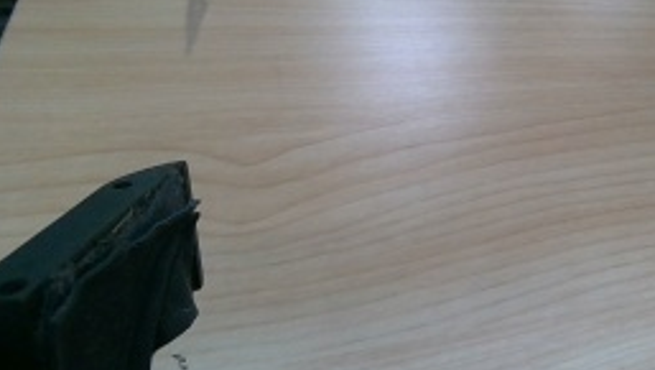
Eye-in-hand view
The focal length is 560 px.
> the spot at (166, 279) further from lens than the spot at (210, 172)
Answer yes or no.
no
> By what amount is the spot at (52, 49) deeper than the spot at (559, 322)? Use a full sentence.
Seen from the camera, the spot at (52, 49) lies further off than the spot at (559, 322) by about 8.7cm.
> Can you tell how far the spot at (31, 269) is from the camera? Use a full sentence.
The distance between the lens and the spot at (31, 269) is 6.6cm.
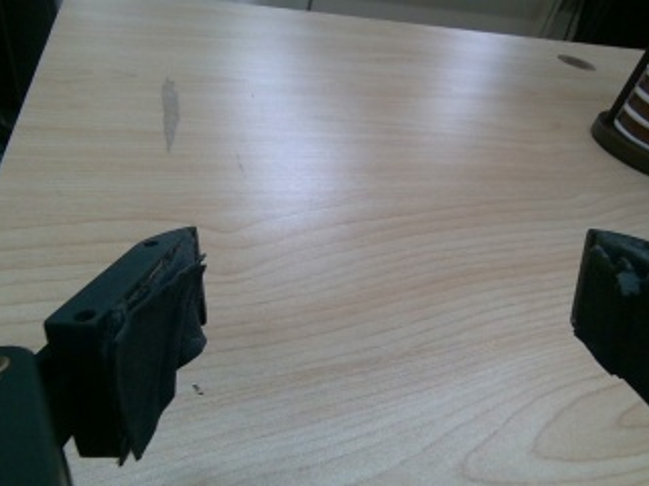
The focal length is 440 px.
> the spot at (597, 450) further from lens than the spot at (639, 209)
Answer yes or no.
no
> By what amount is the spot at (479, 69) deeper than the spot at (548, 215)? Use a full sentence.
Seen from the camera, the spot at (479, 69) lies further off than the spot at (548, 215) by about 18.5cm.
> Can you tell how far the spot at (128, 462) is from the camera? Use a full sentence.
The distance between the lens and the spot at (128, 462) is 12.1cm.
